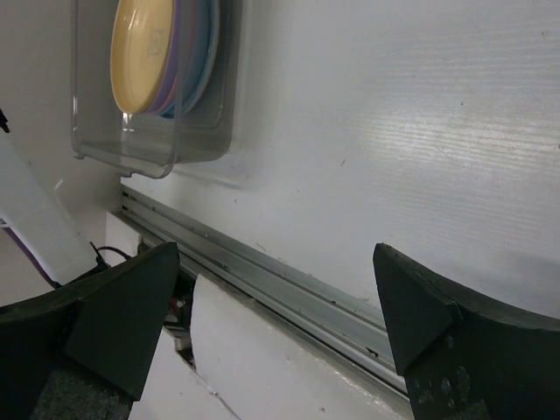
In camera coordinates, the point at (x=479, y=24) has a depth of twenty-one centimetres.
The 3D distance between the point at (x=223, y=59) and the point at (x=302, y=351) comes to thirty-three centimetres.
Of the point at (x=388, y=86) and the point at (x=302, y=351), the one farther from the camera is the point at (x=302, y=351).
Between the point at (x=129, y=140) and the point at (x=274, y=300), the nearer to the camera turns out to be the point at (x=274, y=300).
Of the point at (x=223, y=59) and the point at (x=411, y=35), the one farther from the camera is the point at (x=223, y=59).
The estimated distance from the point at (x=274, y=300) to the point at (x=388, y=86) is twenty-four centimetres.
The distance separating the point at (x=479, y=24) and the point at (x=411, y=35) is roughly four centimetres.
